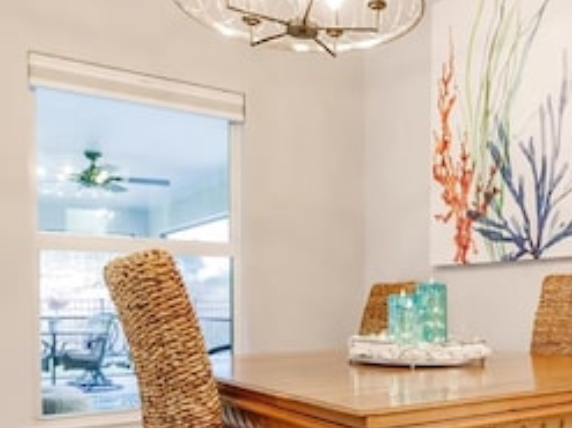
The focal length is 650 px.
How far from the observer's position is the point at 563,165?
2.42 meters

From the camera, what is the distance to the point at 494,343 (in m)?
2.78

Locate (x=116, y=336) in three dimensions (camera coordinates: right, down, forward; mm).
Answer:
(-756, 601, 3362)

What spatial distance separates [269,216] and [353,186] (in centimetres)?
54

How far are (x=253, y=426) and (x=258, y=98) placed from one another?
7.78ft

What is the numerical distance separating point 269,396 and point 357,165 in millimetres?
2660

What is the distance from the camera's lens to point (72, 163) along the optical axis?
3403 millimetres

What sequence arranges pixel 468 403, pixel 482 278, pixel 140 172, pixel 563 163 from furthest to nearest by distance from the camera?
pixel 140 172
pixel 482 278
pixel 563 163
pixel 468 403

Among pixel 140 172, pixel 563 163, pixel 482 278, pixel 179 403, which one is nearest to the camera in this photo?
pixel 179 403

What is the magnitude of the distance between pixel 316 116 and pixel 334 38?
178cm

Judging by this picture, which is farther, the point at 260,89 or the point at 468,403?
the point at 260,89

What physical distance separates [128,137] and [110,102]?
191 millimetres

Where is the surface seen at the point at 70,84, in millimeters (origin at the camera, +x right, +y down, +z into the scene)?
(-857, -522, 3275)

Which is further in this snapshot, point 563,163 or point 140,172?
point 140,172

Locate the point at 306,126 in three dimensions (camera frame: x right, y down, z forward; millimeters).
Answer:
(149, -462, 3759)

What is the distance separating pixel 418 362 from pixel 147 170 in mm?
2264

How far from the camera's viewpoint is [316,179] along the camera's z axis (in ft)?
12.3

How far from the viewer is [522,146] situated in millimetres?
2650

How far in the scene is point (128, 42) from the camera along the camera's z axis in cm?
340

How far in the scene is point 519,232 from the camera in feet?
8.60

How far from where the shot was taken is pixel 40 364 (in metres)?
3.14

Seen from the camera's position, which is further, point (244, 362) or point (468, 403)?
point (244, 362)

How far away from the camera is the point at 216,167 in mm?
3682
